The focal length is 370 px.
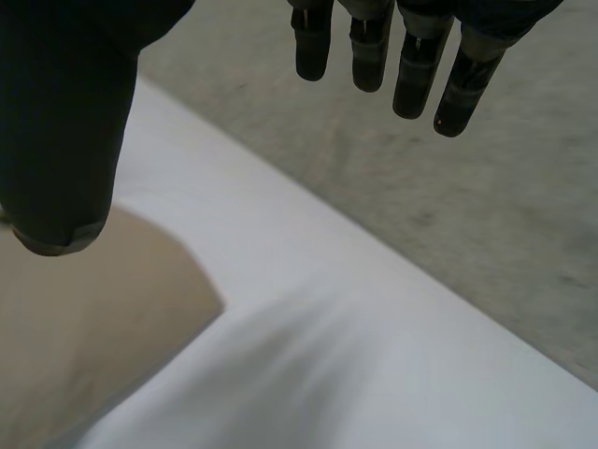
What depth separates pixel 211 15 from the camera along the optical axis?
0.719 meters

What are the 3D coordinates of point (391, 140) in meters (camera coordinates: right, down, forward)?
(0.151, -0.128, 0.583)

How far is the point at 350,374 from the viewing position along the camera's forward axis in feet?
1.001

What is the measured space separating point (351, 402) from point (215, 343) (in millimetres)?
113

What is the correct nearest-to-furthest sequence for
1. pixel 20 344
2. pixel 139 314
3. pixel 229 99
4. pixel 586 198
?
1. pixel 20 344
2. pixel 139 314
3. pixel 586 198
4. pixel 229 99

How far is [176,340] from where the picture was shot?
258mm

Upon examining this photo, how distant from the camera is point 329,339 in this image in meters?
0.332

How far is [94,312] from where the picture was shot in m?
0.247

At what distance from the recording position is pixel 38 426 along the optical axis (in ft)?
0.590

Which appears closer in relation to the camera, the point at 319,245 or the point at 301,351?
the point at 301,351

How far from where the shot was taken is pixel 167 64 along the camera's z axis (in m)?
0.799

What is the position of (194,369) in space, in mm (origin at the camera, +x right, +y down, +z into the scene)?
(-67, 99, 244)

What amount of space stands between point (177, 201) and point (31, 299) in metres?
0.204

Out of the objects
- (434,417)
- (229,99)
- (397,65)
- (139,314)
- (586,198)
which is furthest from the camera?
(229,99)

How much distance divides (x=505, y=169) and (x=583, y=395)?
307 mm

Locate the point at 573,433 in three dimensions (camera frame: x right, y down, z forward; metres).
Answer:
(0.288, 0.220, 0.380)

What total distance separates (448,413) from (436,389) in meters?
0.025

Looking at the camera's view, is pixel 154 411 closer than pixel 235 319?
Yes

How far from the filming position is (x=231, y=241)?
1.305 ft

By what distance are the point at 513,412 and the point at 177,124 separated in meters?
0.633

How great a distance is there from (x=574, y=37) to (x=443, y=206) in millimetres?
259

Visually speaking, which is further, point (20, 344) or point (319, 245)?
point (319, 245)

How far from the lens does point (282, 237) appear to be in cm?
46.2
